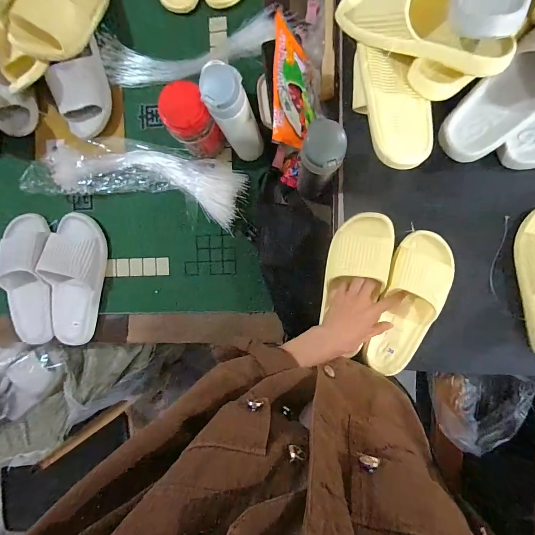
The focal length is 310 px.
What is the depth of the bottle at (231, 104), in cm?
54.1
